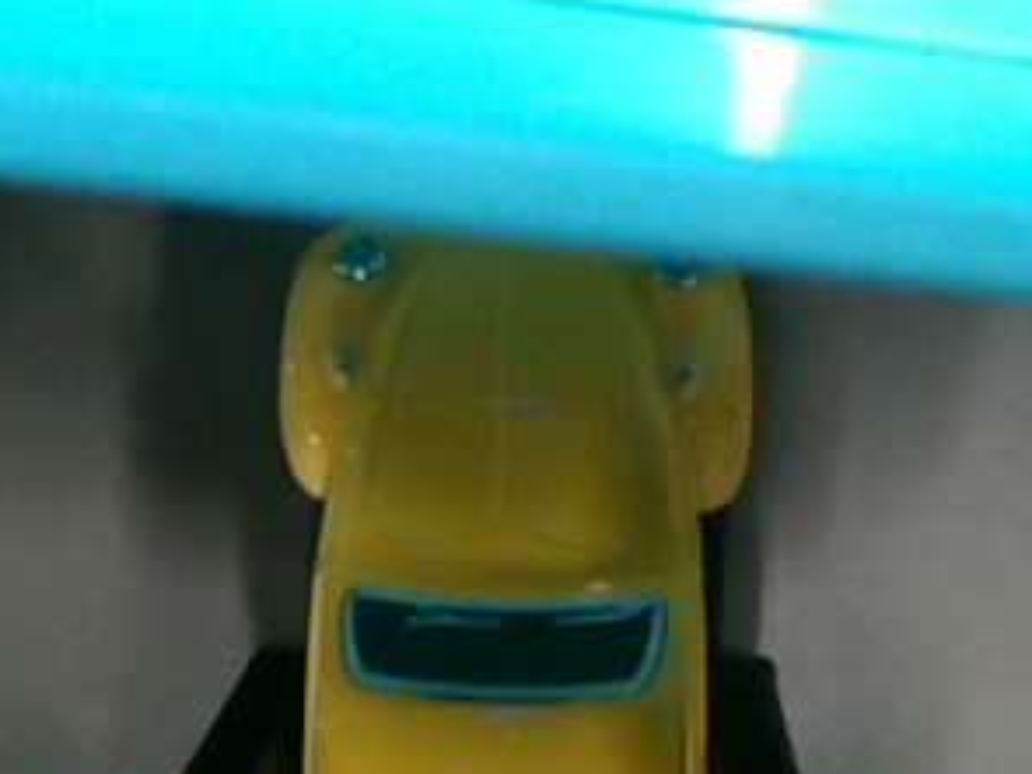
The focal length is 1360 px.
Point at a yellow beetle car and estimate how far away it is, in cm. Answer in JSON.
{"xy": [519, 425], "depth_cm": 13.1}
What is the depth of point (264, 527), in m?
0.162
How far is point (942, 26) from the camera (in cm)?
14.9
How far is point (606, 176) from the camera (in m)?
0.139
